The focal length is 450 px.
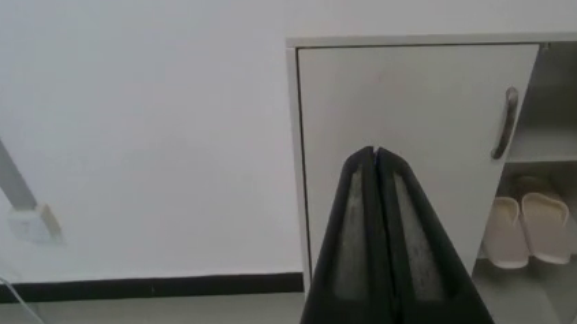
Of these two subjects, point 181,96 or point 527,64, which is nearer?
point 527,64

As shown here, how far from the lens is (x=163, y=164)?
84.1 centimetres

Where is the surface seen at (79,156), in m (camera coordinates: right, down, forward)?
(-0.363, -0.008, 0.836)

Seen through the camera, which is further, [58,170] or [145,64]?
[58,170]

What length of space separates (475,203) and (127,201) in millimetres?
649

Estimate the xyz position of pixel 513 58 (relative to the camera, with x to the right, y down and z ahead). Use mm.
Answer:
(212, -99, 410)

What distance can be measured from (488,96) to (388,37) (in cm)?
12.5

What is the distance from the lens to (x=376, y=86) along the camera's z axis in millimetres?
426

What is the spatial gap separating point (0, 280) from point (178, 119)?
0.609 meters

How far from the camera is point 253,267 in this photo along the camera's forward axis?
1.010m

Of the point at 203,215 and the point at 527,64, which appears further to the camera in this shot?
the point at 203,215

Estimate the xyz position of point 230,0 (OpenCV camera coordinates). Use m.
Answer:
(-0.081, -0.228, 0.663)

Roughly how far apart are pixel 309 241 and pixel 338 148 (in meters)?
0.138

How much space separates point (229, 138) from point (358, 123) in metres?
0.391

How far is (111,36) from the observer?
70.1cm

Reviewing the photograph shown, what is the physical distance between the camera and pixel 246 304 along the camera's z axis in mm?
1035

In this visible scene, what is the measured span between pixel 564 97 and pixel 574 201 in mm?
186

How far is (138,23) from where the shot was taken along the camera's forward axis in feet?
2.256

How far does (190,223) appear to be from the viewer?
36.67 inches

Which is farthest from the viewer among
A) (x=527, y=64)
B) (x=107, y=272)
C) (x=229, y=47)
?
(x=107, y=272)

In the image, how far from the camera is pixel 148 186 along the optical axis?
2.870ft

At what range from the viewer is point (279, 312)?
3.321 feet

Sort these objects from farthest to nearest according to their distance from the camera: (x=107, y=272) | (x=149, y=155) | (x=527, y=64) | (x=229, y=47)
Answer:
(x=107, y=272), (x=149, y=155), (x=229, y=47), (x=527, y=64)
